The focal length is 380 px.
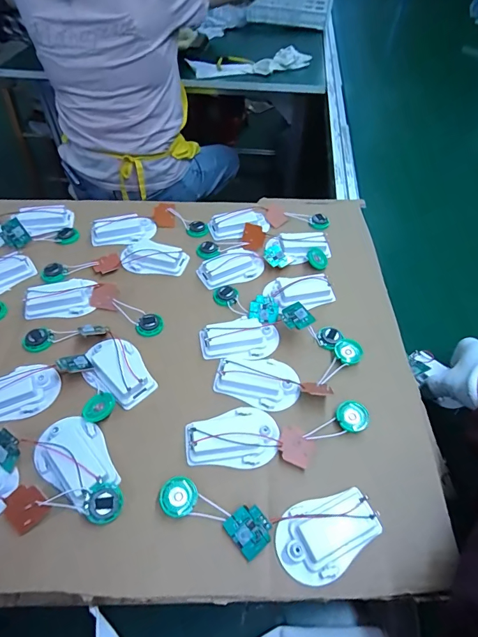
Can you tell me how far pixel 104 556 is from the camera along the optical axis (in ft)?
0.904

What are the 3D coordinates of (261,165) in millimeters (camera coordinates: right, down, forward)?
(123, -836, 2075)

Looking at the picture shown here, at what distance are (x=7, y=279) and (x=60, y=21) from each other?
65.4 centimetres

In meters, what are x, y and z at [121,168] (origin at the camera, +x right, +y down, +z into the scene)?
(-0.300, -0.384, 0.982)

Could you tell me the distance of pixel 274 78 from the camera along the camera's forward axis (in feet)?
3.644

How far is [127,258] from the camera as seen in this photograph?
0.449 meters

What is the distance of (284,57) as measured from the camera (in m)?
1.114

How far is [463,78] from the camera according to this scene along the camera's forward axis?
1.916 metres

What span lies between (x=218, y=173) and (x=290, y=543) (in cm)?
116.4

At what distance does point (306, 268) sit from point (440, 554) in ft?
1.017

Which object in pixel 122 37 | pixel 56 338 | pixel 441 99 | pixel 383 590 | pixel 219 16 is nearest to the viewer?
pixel 383 590

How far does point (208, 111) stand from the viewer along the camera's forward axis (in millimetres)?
2247

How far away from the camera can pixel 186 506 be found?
0.292 metres

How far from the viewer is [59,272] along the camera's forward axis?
44.4 centimetres

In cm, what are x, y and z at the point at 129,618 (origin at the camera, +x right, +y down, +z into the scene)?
(-8.9, 24.4, 30.6)

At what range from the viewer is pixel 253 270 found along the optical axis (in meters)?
0.452

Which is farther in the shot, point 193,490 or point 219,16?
point 219,16

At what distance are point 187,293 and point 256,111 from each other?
8.195ft

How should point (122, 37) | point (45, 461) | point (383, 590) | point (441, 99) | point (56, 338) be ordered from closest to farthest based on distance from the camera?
point (383, 590), point (45, 461), point (56, 338), point (122, 37), point (441, 99)

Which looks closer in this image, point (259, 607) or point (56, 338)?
point (259, 607)

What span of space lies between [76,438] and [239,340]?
16.8cm

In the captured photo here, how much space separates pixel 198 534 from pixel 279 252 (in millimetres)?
310

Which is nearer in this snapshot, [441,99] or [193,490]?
[193,490]
